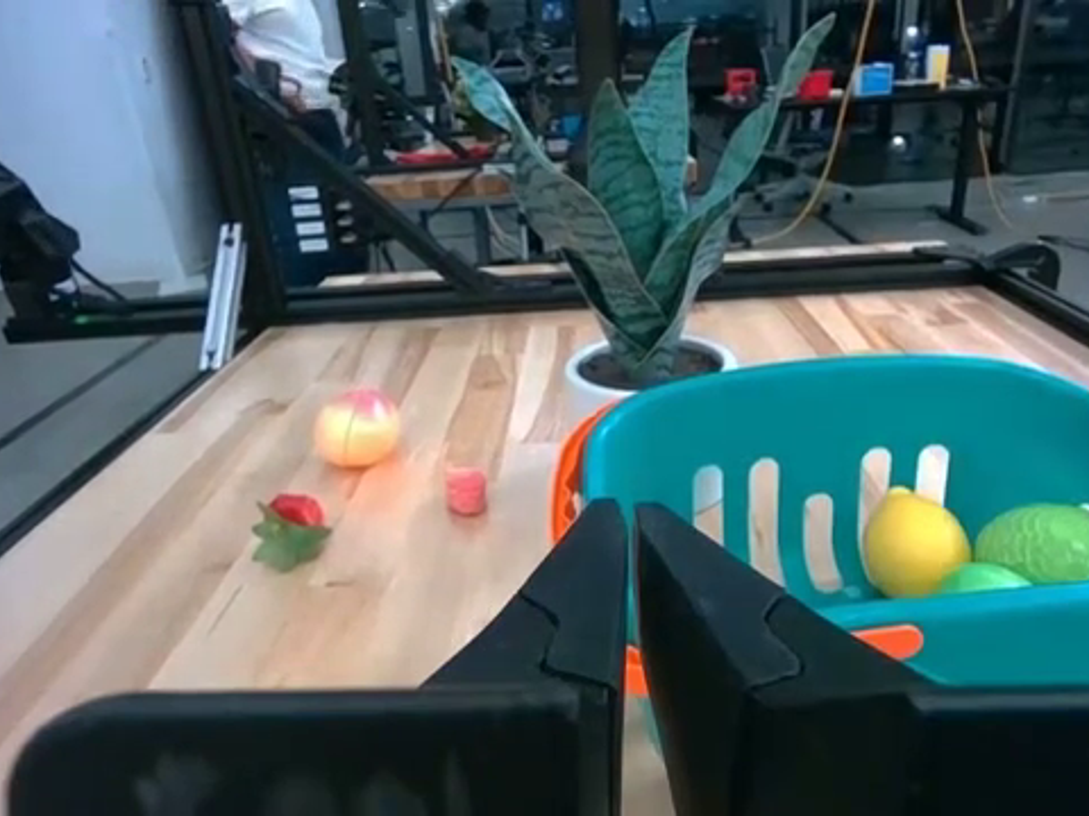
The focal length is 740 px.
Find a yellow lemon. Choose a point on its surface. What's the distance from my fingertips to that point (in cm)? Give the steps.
Where the fingertips would meet: at (648, 534), depth ≈ 10.9 cm
Yellow lemon: at (913, 542), depth ≈ 28.7 cm
Forward = object depth - fingertip depth = 28.7 - 10.9 = 17.8 cm
Right of the fingertips ≈ 12.1 cm
Down from the fingertips ≈ 3.4 cm
Distance = √(forward² + right² + down²) = √(17.8² + 12.1² + 3.4²) = 21.8 cm
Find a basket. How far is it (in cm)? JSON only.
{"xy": [1044, 443], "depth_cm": 29.2}
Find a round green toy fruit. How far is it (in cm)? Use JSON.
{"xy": [1056, 542], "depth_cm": 26.7}
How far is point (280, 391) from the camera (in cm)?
60.0
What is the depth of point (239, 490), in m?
0.465
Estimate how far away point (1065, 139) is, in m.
3.618
